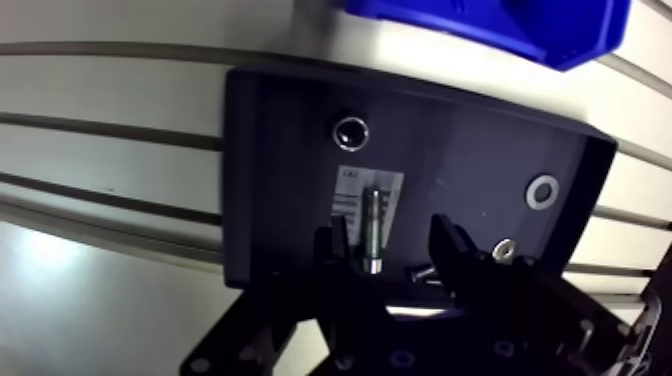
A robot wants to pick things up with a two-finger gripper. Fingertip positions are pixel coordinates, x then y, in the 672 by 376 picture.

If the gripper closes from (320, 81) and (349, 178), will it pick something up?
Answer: No

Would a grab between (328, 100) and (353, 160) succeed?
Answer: Yes

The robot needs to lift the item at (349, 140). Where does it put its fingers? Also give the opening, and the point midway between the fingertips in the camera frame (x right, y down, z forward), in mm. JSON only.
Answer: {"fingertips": [[311, 133], [387, 122]], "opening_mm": 39, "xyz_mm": [14, -32, 192]}

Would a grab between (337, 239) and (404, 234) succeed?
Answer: Yes

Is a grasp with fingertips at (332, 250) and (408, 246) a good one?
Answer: Yes

